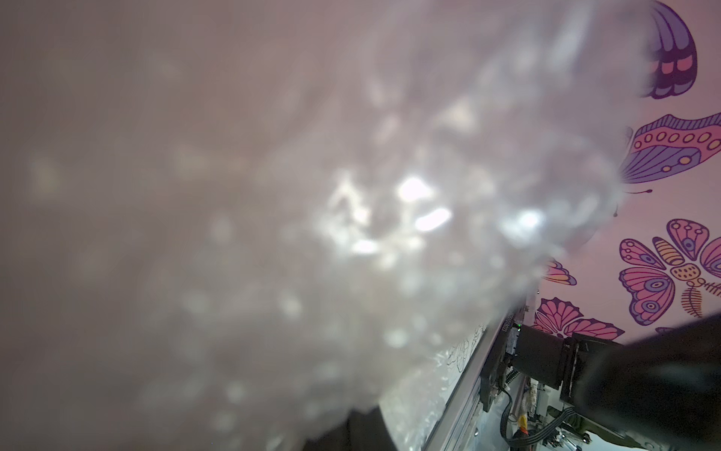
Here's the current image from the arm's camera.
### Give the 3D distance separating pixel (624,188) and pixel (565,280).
That's roughly 19.9 cm.

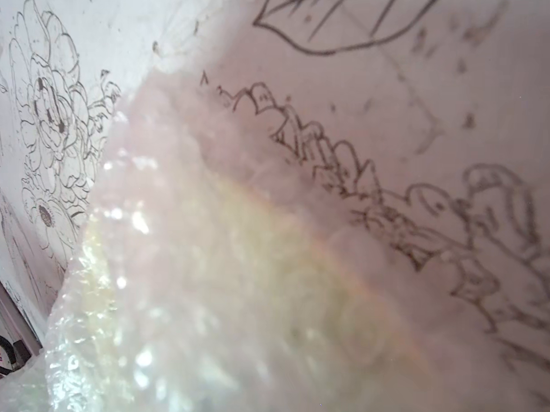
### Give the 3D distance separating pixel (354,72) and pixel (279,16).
That's roughly 2.2 cm.

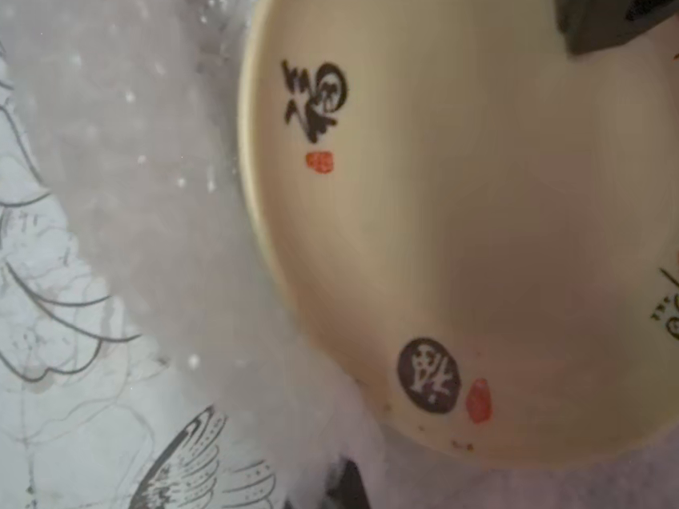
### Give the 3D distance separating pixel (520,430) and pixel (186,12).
That's roughly 12.7 cm.

